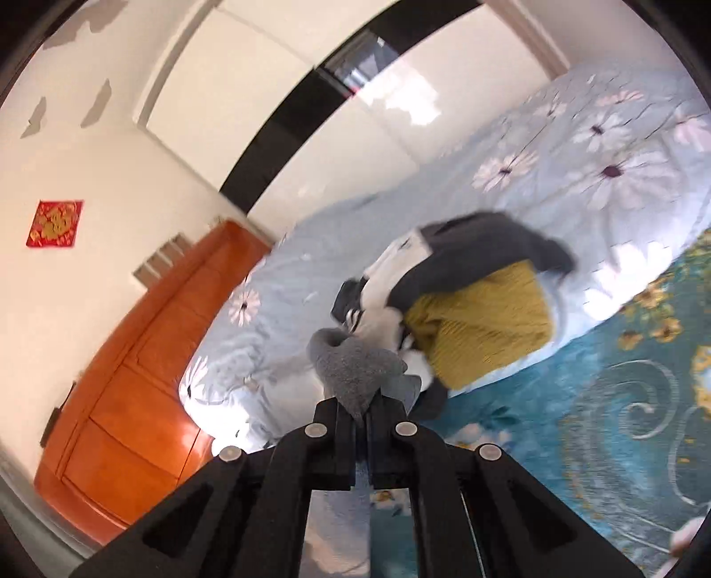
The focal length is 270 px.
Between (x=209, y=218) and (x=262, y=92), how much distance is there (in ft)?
2.910

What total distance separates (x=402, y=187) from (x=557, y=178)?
852mm

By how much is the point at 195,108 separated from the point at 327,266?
5.094 feet

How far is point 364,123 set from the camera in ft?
4.164

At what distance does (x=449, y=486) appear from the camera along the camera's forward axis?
5.5 cm

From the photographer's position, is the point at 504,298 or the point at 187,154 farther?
the point at 187,154

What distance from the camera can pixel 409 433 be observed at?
76 mm

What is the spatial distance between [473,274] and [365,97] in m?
1.423

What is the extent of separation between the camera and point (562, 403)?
8.40 inches

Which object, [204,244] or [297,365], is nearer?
[297,365]

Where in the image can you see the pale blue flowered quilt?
(578, 156)

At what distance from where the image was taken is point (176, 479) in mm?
644

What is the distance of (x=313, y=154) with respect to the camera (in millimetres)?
1423

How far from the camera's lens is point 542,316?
0.233 meters

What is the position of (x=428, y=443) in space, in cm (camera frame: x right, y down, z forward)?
(2.2, 4.1, 7.1)

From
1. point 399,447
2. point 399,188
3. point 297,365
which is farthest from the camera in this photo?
point 399,188

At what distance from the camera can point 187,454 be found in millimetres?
725

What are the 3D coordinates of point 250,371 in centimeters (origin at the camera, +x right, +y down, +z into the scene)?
(-27.5, 17.5, 67.1)
